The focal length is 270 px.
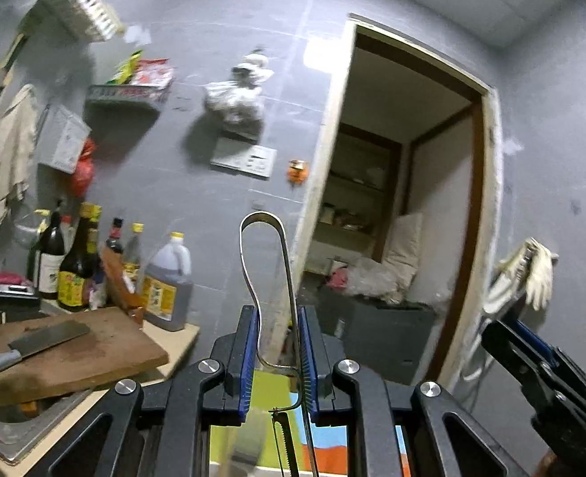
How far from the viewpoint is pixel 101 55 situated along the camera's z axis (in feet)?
1.834

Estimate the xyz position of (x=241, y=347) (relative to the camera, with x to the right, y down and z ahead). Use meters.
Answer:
(-0.017, 0.037, 0.087)

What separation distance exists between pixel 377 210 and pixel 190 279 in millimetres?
1819

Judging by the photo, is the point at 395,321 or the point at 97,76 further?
the point at 395,321

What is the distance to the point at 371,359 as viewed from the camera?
1182 mm

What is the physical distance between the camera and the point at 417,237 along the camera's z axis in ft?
5.336

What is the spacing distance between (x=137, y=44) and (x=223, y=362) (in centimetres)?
112.4

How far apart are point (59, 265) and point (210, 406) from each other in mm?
714

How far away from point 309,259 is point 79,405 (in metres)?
1.938

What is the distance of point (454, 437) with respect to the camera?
49 millimetres

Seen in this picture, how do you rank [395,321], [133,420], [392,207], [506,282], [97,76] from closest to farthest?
[133,420]
[97,76]
[506,282]
[395,321]
[392,207]

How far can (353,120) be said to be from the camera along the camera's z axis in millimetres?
2076

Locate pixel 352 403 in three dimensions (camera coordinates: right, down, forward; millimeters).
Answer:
(18, 46, 66)

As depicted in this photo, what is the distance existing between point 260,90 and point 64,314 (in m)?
0.775

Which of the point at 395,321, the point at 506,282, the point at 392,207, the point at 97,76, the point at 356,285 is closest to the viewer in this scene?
the point at 97,76

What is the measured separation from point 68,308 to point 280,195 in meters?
0.652

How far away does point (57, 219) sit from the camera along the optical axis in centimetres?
50.8

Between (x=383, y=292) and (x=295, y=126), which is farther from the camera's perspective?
(x=383, y=292)

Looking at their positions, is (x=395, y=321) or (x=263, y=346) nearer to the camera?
(x=263, y=346)

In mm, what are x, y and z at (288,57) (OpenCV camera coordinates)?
(-7, -606, 773)

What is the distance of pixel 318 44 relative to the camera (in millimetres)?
790

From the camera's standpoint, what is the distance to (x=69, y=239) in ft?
1.854

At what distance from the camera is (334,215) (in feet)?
7.017
